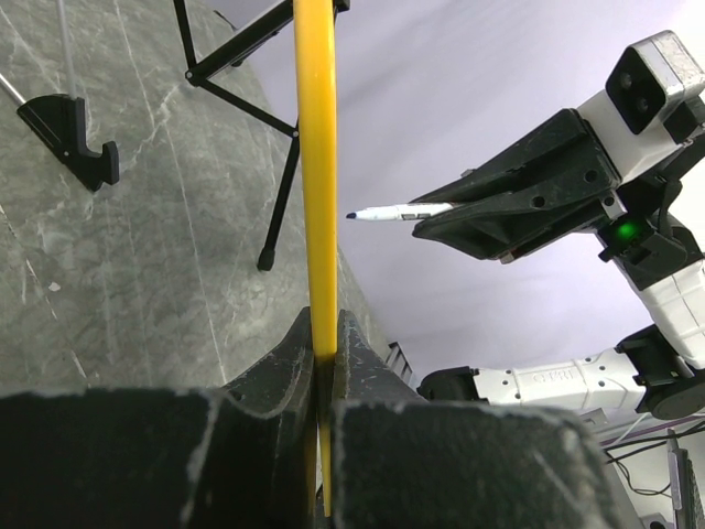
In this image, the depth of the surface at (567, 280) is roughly 0.772 m.
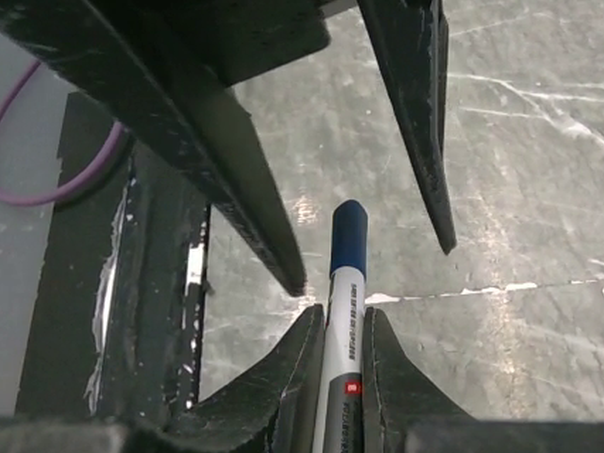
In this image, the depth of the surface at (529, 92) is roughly 0.393 m.
